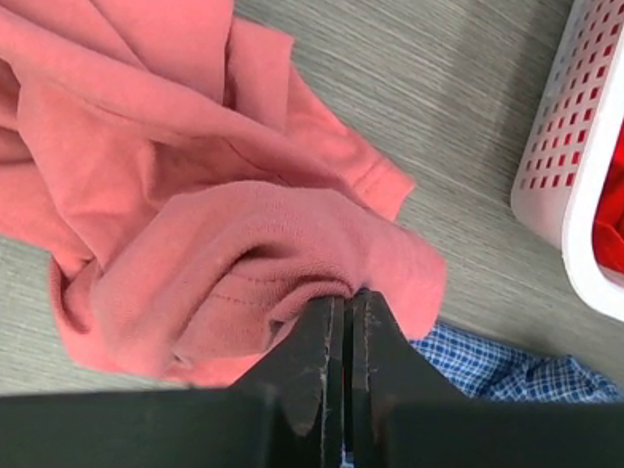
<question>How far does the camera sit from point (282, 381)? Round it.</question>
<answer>Roughly 9 centimetres.</answer>
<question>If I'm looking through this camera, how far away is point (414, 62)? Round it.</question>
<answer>Roughly 33 centimetres.</answer>
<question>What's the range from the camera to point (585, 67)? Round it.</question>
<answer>Roughly 29 centimetres.</answer>
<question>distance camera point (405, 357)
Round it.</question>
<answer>Roughly 10 centimetres.</answer>
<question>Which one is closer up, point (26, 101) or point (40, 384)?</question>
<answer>Point (26, 101).</answer>
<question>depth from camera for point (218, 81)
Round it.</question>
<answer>Roughly 27 centimetres.</answer>
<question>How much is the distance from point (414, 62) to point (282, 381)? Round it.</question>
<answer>Roughly 27 centimetres.</answer>
